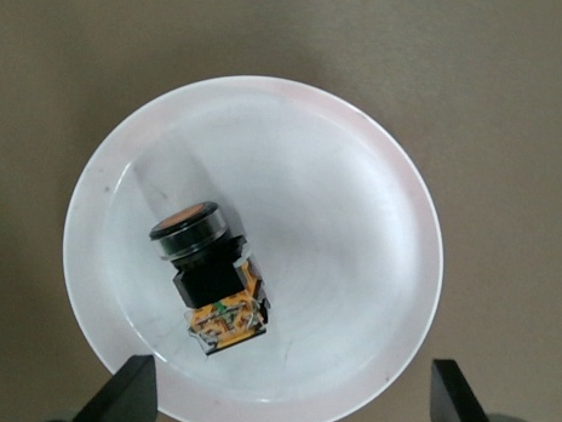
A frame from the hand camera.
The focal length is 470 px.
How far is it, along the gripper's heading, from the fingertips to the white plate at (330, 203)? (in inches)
3 in.
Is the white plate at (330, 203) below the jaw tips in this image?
No.
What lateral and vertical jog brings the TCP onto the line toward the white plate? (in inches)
Right: 0 in and up: 2 in.
